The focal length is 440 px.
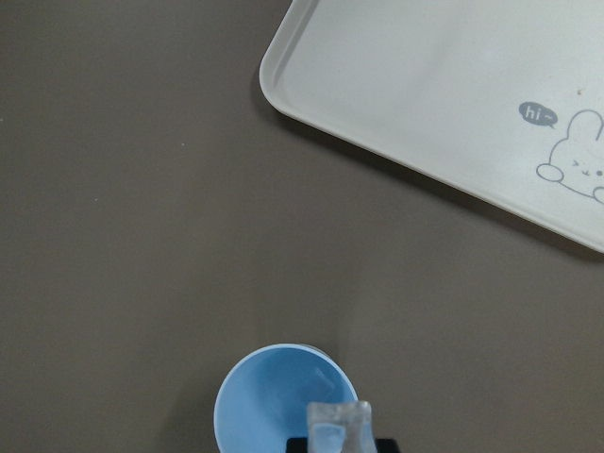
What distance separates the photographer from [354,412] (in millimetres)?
155

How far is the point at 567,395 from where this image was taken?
29.2 centimetres

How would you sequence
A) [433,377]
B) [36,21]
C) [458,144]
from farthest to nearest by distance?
[36,21]
[458,144]
[433,377]

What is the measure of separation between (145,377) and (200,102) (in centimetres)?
21.3

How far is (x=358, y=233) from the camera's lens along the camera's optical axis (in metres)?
0.320

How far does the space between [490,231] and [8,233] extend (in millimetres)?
367

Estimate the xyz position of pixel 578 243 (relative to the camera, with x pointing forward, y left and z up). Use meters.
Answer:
(0.306, -0.193, -0.013)

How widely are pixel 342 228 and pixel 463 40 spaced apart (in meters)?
0.173

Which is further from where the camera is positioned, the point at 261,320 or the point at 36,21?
the point at 36,21

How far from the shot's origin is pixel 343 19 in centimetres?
34.5

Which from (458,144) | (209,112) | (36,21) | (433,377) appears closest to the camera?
(433,377)

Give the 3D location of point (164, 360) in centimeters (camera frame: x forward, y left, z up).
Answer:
(31.7, 10.0, -9.9)

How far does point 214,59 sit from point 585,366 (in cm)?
35.2

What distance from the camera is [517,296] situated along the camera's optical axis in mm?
304

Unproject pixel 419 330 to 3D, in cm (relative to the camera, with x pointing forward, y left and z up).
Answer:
(30.6, -8.2, -7.4)

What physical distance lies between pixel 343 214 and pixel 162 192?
14.0 centimetres

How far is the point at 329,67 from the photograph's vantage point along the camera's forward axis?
34.0 centimetres

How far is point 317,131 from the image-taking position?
33.4cm

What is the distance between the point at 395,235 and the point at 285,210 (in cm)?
8.3

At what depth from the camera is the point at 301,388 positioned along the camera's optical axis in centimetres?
29.9

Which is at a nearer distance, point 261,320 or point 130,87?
point 261,320

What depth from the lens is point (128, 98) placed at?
351 mm

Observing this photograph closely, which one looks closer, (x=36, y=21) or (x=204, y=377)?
(x=204, y=377)
